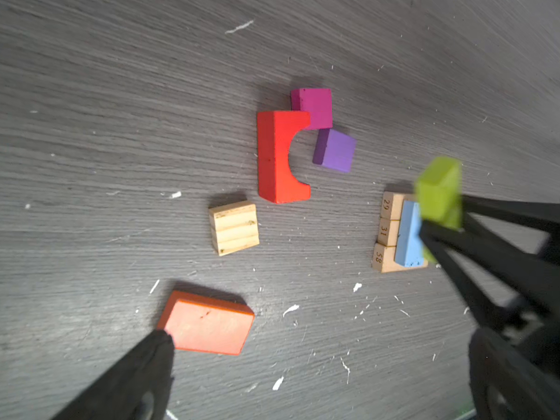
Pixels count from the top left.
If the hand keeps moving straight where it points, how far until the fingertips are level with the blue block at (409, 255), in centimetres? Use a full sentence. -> Only counting the approach direction, the blue block at (409, 255) is forward of the fingertip plane by 17.8 centimetres.
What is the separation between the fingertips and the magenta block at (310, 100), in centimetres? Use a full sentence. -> The magenta block at (310, 100) is located 17.9 centimetres from the end effector's fingertips.
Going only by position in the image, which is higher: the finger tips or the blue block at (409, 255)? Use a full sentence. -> The blue block at (409, 255) is higher in the image.
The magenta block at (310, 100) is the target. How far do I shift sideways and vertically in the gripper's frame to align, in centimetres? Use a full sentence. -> To center the magenta block at (310, 100) on the tool axis, the gripper moves 0.2 centimetres to the left and 2.5 centimetres up.
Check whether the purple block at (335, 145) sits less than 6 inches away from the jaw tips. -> no
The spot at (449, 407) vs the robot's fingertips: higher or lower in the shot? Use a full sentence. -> In the shot, the spot at (449, 407) appears lower than the robot's fingertips.
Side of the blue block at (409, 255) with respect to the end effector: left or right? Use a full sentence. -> Measured against the claw, the blue block at (409, 255) lies right.
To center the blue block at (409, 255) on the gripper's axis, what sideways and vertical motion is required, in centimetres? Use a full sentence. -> The sideways and vertical offset from the gripper's axis to the blue block at (409, 255) is 9.4 centimetres to the right and 12.1 centimetres down.
